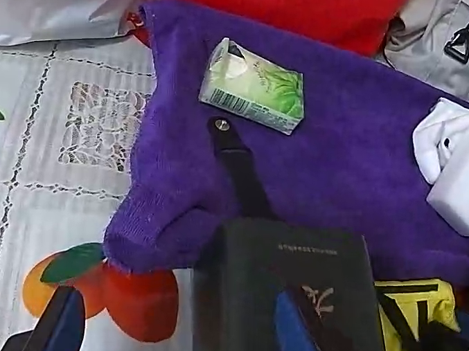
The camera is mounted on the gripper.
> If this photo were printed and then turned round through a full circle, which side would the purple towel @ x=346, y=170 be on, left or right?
Right
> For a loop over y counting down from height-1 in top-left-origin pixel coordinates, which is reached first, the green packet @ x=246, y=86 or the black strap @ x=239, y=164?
The black strap
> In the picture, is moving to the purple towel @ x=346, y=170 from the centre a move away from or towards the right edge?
Towards
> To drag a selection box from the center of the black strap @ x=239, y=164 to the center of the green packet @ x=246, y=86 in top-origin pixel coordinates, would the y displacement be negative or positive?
Negative
